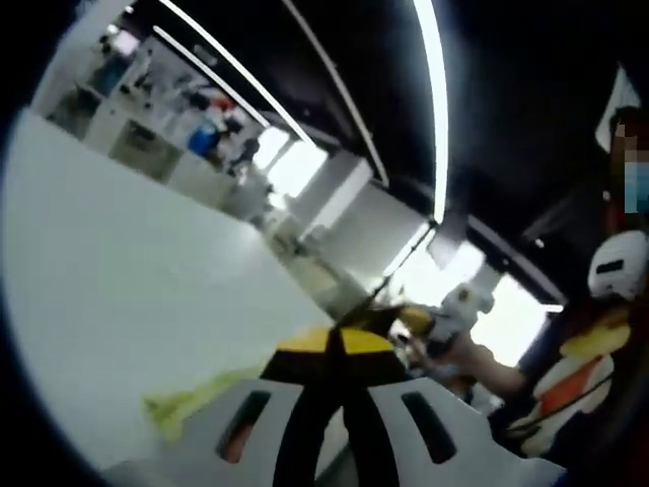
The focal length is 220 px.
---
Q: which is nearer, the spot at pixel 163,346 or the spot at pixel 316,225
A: spot at pixel 163,346
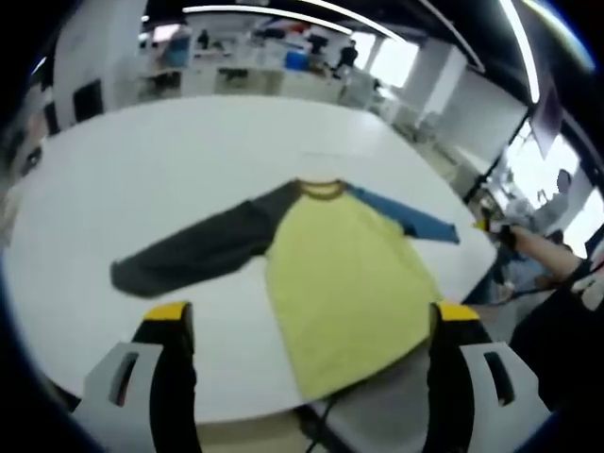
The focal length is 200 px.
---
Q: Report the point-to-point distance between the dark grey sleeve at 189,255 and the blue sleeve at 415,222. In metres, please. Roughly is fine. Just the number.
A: 0.6
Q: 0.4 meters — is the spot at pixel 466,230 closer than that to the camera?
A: No
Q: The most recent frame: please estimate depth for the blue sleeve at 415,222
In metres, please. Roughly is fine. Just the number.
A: 0.5
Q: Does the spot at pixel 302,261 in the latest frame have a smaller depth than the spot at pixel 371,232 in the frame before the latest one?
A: Yes
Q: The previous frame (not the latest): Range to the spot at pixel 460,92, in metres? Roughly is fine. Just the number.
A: 1.6
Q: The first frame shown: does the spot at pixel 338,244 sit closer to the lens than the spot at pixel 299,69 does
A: No
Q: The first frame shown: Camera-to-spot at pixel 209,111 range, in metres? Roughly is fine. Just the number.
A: 4.5
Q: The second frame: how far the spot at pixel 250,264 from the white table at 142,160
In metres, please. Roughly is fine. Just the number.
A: 0.4
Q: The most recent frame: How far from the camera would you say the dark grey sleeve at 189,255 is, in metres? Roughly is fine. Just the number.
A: 0.3
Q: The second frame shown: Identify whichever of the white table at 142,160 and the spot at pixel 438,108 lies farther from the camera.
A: spot at pixel 438,108
